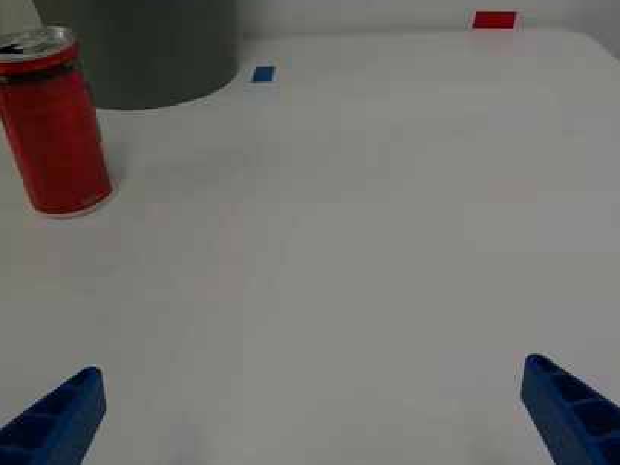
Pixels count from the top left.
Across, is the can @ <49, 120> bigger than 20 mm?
Yes.

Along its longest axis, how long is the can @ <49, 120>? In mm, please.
I'd put the can @ <49, 120> at 113 mm.

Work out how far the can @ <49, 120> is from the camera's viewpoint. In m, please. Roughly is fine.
The camera is 0.33 m from the can @ <49, 120>.

